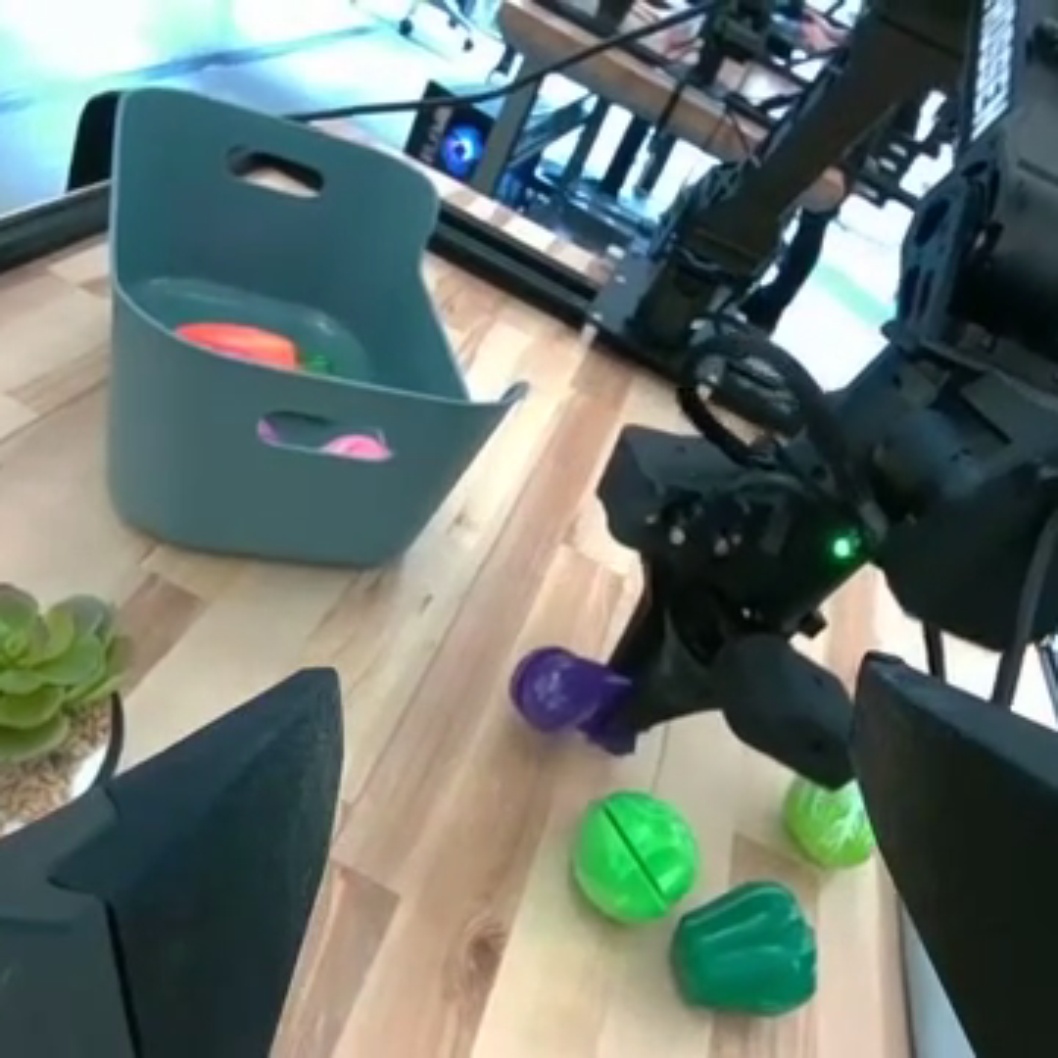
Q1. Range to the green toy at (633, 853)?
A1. 0.367 metres

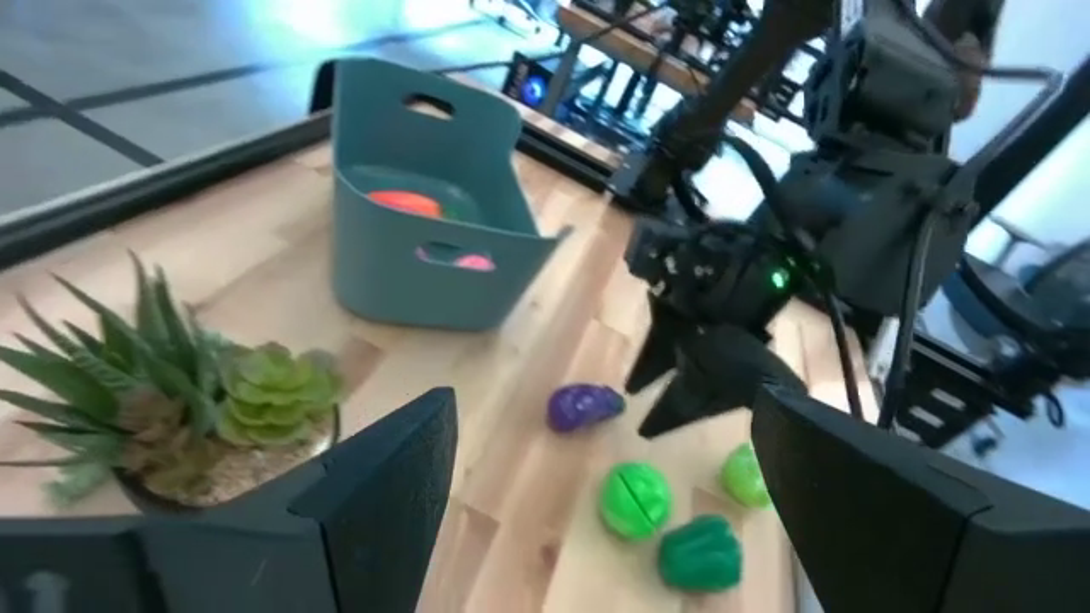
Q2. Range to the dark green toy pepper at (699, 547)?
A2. 0.364 metres

